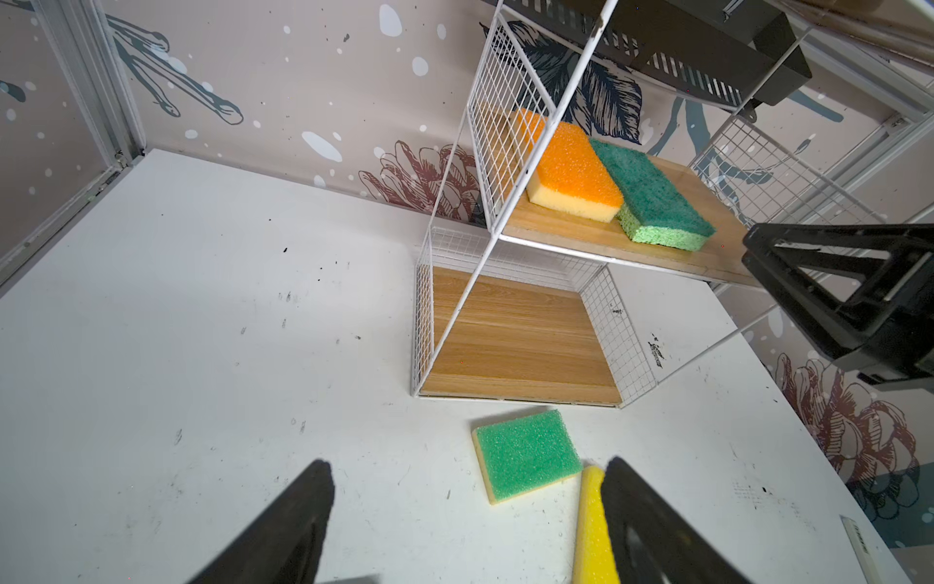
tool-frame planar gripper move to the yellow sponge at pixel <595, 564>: right 13.0 cm, then down 28.5 cm
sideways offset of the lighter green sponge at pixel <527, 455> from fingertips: right 7.2 cm
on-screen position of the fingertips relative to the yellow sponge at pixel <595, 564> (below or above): above
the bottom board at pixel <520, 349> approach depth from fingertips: 31.1 cm
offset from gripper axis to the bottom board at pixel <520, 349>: right 8.3 cm, then down 19.4 cm
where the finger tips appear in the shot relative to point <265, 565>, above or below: above
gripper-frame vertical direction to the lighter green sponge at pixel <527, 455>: down
